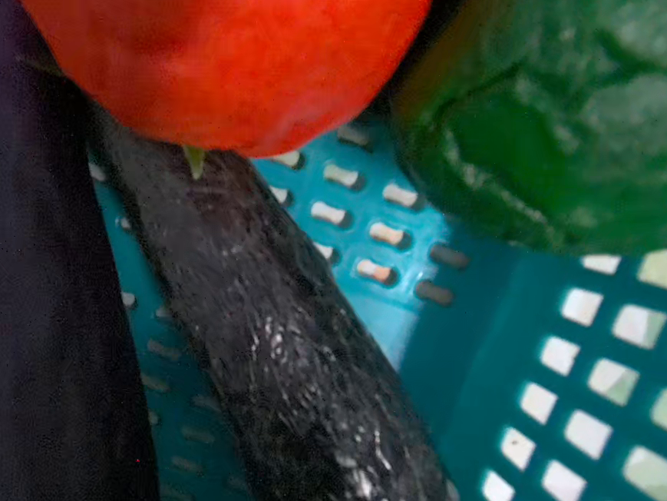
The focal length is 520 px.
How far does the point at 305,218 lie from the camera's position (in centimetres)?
13.1

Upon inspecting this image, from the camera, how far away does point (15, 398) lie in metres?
0.079

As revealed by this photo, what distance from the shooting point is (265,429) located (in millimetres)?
99

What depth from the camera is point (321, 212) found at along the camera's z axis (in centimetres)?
13.4

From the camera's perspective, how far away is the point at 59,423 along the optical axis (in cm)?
8.0

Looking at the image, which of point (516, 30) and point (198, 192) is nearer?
point (516, 30)

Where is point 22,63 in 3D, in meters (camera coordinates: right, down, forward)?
(-0.055, -0.031, 0.086)

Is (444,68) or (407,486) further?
(407,486)

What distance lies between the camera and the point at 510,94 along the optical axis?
77 millimetres

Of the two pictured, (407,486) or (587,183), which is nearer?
(587,183)

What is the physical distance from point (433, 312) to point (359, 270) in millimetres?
20

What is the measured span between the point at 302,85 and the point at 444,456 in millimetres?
98

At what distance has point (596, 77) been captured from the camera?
74 mm

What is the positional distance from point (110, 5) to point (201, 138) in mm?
23

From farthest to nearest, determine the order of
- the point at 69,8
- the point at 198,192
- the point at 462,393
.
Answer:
1. the point at 462,393
2. the point at 198,192
3. the point at 69,8

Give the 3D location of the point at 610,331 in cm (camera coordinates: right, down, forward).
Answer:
(5.2, 1.6, 11.5)

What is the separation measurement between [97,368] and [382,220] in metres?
0.076

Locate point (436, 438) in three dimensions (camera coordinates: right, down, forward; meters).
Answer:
(0.025, 0.045, 0.138)

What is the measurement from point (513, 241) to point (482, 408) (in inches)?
2.06

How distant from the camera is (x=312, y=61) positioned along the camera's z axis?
0.244ft

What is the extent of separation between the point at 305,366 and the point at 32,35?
2.98 inches

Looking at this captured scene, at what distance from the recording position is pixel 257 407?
0.099 metres

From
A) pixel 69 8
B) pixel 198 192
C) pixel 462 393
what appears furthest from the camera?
pixel 462 393
